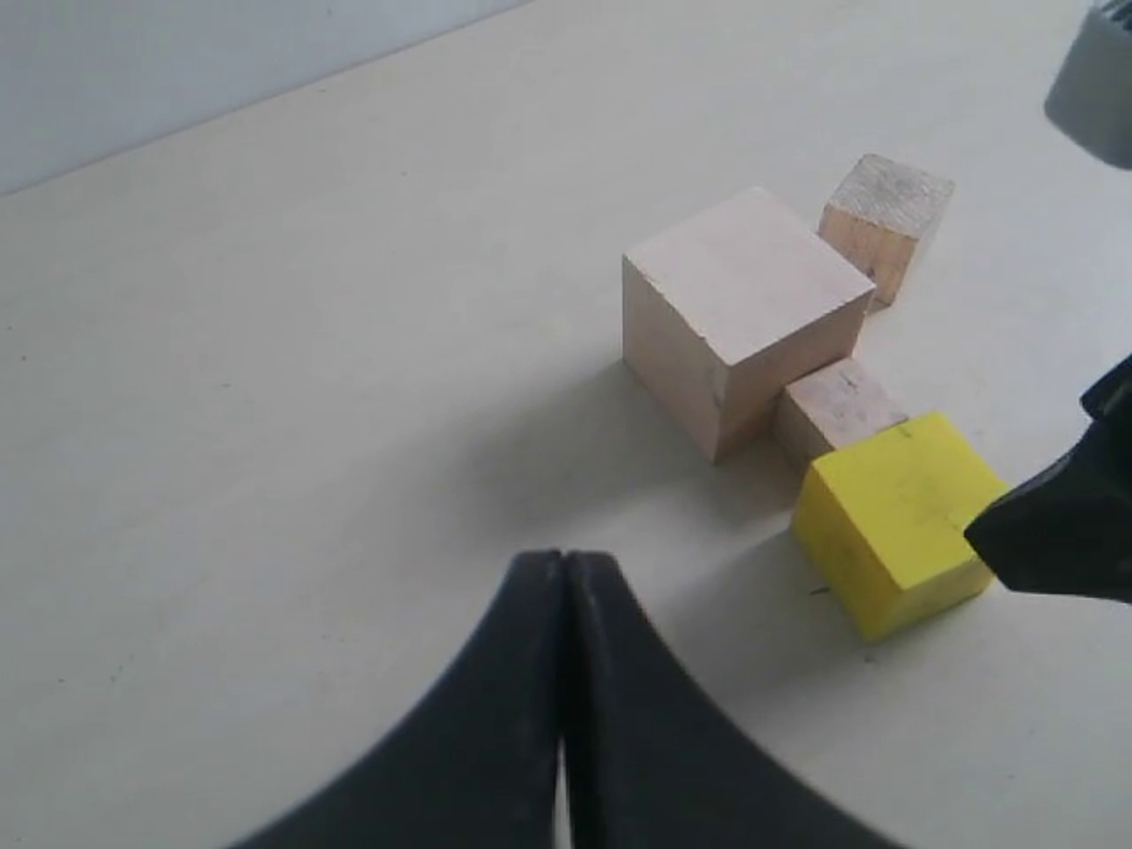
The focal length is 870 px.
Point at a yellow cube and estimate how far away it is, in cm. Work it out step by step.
Pixel: (887, 504)
Edges: (816, 565), (998, 478)
Apparent size = sqrt((998 - 816)**2 + (565 - 478)**2) = 202 px
Physical size ~ 8.2 cm
Distance = focal length * physical size / apparent size = 870 * 8.2 / 202 = 35.3 cm
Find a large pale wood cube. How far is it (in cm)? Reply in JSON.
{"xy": [740, 301], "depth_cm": 37.3}
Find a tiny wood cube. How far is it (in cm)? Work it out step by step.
Pixel: (881, 220)
Edges: (837, 192), (925, 248)
Apparent size = sqrt((925 - 837)**2 + (248 - 192)**2) = 104 px
Physical size ~ 5.2 cm
Distance = focal length * physical size / apparent size = 870 * 5.2 / 104 = 43.5 cm
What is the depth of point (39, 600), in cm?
39.8
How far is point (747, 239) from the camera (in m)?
0.394
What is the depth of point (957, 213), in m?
0.508
